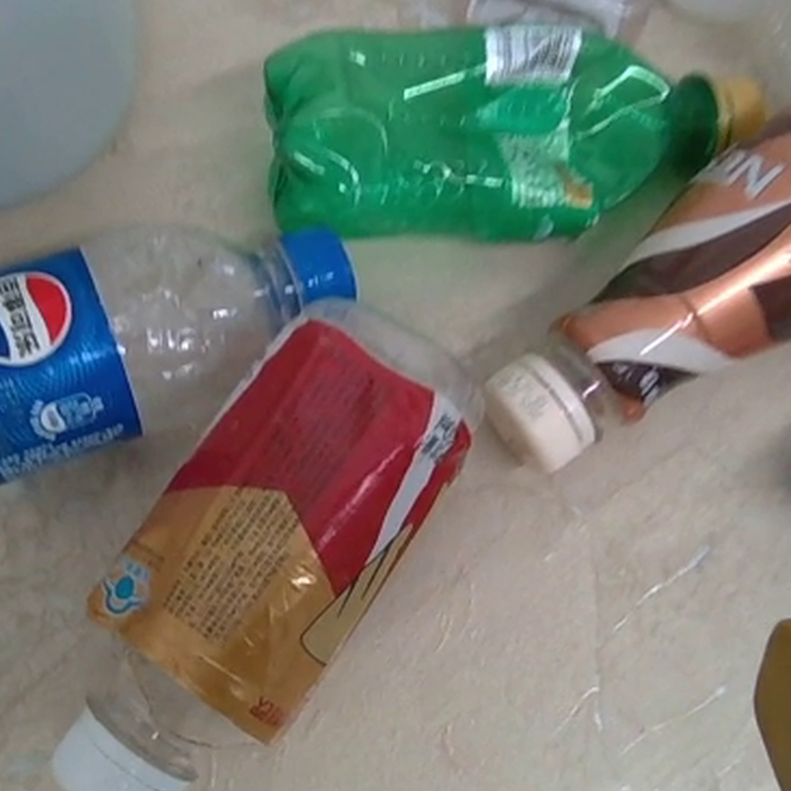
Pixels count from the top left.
**After turning the image 90 degrees counterclockwise, is the crushed green bottle at x=485, y=126 above or below the Pepsi bottle at x=31, y=374? Answer in JSON.**
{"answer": "above"}

**Suppose the photo is turned upside down. Does the brown-labelled bottle at x=766, y=266 end up nearer the top than the crushed green bottle at x=485, y=126? Answer in JSON.**
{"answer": "yes"}

**Suppose a grasp at the current spot misses the Pepsi bottle at x=31, y=374. Seen from the camera, which side of the empty grasp is the Pepsi bottle at x=31, y=374 on, left or right? Answer in JSON.**
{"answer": "left"}

**If the screen darkens row by row starting at the bottom, which of the brown-labelled bottle at x=766, y=266 or the crushed green bottle at x=485, y=126 goes dark first? Answer in JSON.**
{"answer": "the brown-labelled bottle"}

**After a horizontal mirror of the image, is the red-labelled bottle at x=279, y=537 found to the right or left of the crushed green bottle at x=485, y=126? Answer in JSON.**
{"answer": "right"}

**If the image were rotated a full 360 degrees, which side would the brown-labelled bottle at x=766, y=266 be on, right or left? Answer in JSON.**
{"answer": "right"}

